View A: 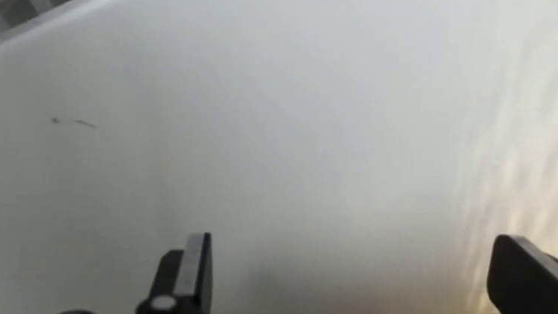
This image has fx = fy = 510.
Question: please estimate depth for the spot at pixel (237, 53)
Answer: That's 229 millimeters.

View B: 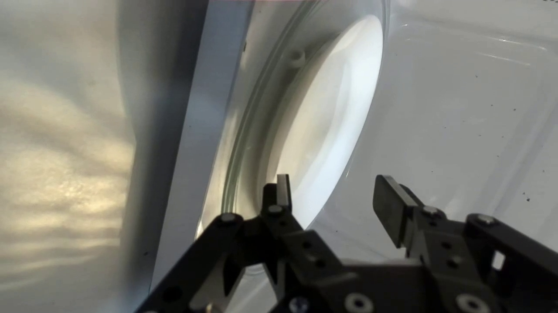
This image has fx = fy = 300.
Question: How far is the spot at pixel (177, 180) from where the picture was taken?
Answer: About 176 millimeters.

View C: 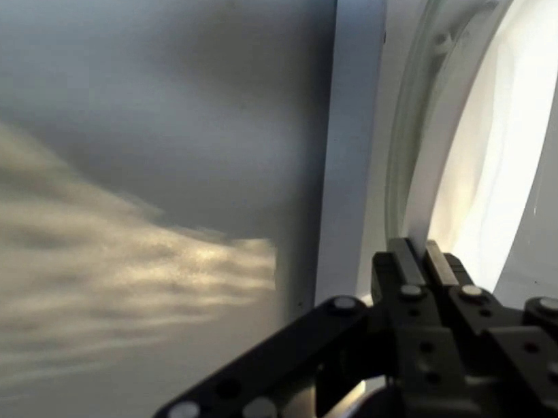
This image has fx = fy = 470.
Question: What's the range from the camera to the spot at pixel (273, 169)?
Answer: 235 millimeters from the camera.

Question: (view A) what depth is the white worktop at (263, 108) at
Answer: I'd estimate 244 millimeters.

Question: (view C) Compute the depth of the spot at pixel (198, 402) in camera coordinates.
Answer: I'd say 87 millimeters.

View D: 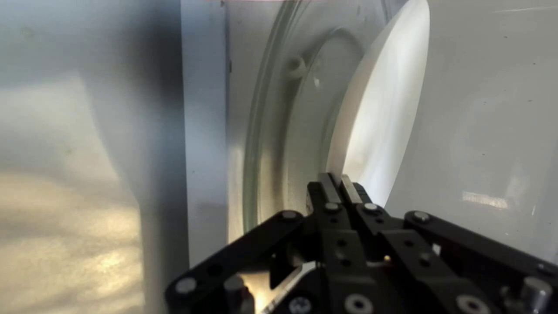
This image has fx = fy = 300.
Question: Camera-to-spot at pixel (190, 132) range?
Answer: Its depth is about 141 millimeters.

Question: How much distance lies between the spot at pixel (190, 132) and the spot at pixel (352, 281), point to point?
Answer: Looks like 98 millimeters.

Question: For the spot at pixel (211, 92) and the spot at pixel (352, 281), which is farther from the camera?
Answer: I'd go with the spot at pixel (211, 92).

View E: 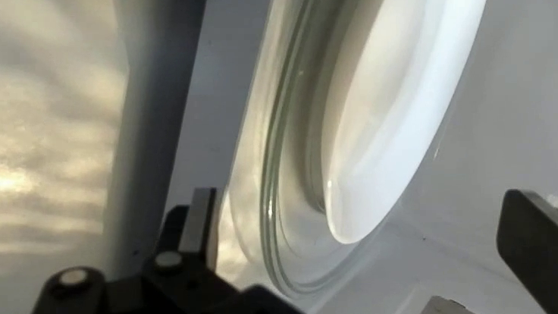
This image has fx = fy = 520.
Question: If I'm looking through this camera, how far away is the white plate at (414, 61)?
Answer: That's 297 millimeters.

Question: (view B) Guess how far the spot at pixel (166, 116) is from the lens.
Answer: About 174 millimeters from the camera.

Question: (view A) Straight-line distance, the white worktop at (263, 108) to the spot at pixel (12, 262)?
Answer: It's about 168 millimeters.

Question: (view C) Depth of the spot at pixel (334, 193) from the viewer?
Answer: I'd estimate 239 millimeters.

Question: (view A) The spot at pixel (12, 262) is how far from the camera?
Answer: The depth is 276 millimeters.

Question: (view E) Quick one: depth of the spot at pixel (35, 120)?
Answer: Depth: 159 millimeters.

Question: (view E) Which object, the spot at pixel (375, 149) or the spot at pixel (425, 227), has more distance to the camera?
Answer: The spot at pixel (425, 227) is more distant.

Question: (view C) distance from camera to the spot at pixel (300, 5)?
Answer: It's roughly 221 millimeters from the lens.

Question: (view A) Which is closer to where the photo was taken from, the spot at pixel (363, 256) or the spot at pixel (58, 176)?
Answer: The spot at pixel (58, 176) sits closer.

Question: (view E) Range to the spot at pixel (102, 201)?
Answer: Depth: 200 millimeters.

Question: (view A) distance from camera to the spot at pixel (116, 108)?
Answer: Somewhere near 236 millimeters.

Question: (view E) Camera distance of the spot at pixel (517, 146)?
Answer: About 401 millimeters from the camera.

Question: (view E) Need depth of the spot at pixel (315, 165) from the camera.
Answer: I'd estimate 233 millimeters.

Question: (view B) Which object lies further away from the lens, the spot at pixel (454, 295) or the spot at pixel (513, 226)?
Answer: It's the spot at pixel (513, 226).

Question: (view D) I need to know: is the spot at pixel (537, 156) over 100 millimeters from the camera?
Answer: Yes.

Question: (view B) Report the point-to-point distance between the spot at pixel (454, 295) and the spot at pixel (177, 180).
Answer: It comes to 146 millimeters.

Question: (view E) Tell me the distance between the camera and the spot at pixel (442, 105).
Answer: Approximately 336 millimeters.

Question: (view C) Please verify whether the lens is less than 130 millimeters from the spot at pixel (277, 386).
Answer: Yes.

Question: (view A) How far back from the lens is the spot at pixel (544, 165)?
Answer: It's 276 millimeters away.

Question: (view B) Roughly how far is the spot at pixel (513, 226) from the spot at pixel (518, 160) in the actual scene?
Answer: Roughly 70 millimeters.

